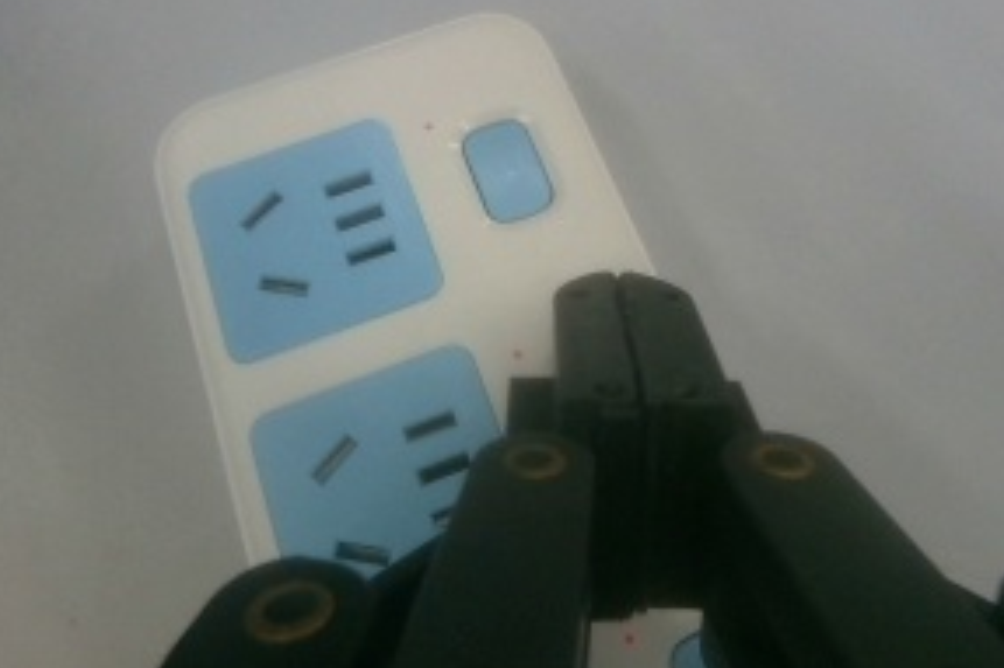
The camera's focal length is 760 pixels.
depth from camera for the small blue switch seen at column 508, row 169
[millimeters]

126 mm.

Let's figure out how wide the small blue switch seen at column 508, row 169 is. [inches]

0.4 in.

